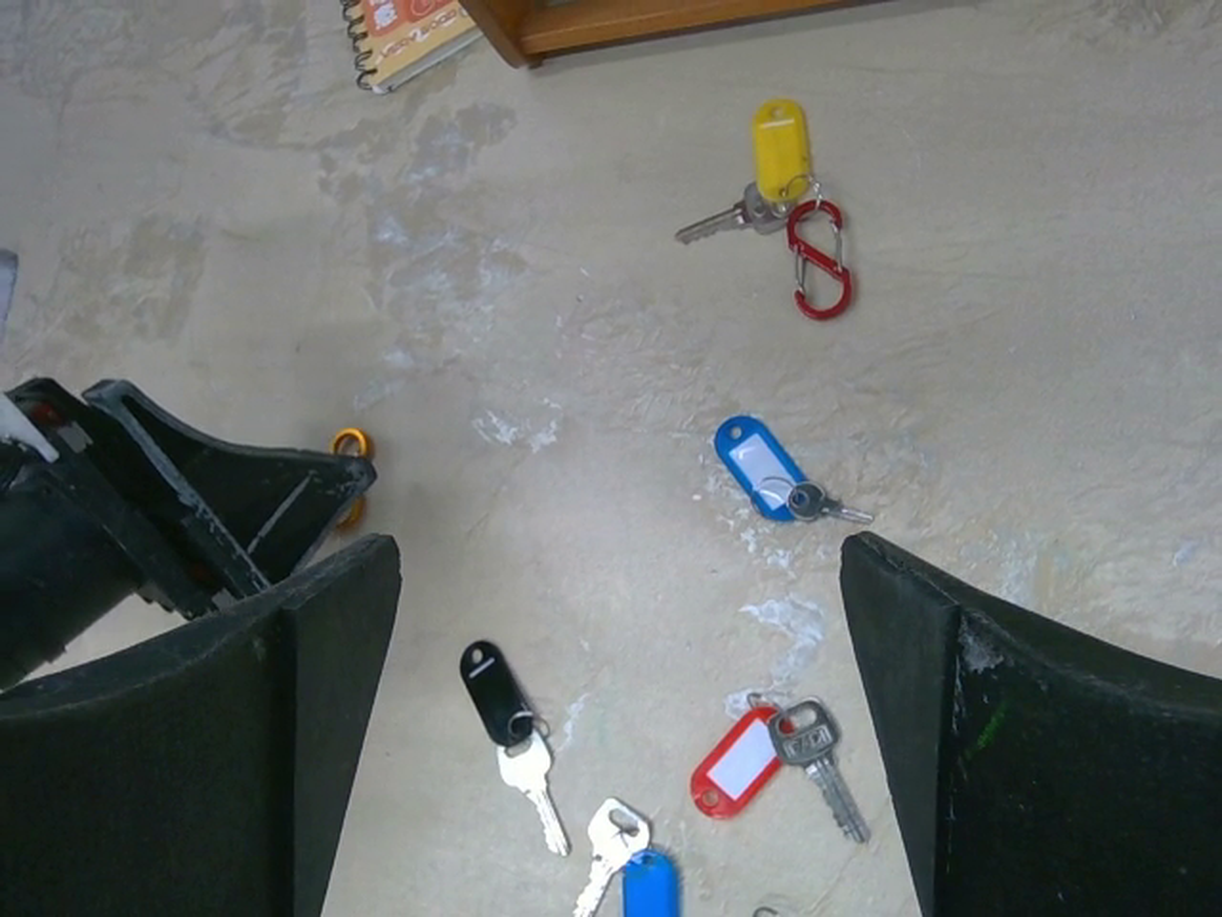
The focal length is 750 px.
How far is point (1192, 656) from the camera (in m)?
0.243
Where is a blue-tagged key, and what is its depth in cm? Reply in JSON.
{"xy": [766, 470], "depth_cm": 30.0}
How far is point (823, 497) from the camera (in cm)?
29.2
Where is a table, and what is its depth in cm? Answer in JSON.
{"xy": [571, 249], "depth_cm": 35.5}
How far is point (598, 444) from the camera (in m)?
0.334
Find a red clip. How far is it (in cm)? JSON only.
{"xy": [821, 258], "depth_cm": 30.5}
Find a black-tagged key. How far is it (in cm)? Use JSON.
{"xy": [497, 696], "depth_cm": 32.8}
